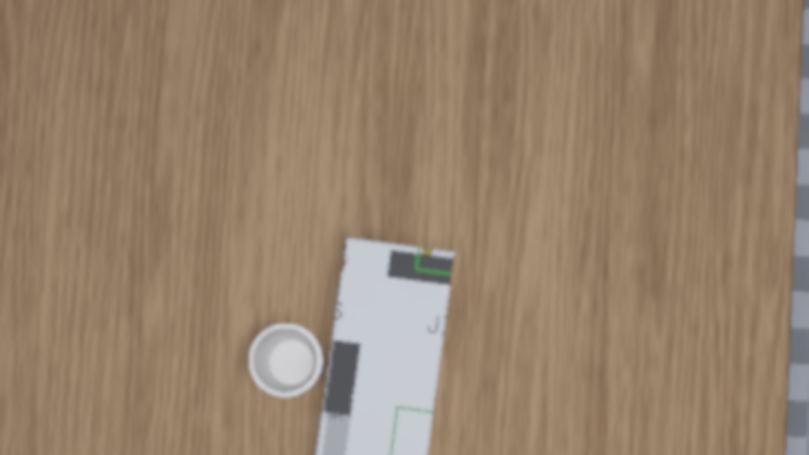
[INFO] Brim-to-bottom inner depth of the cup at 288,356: 1.9 inches
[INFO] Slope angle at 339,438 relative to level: 0 deg
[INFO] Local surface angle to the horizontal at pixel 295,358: 1 deg
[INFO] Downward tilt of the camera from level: 83 deg
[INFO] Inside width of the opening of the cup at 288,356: 1.7 inches
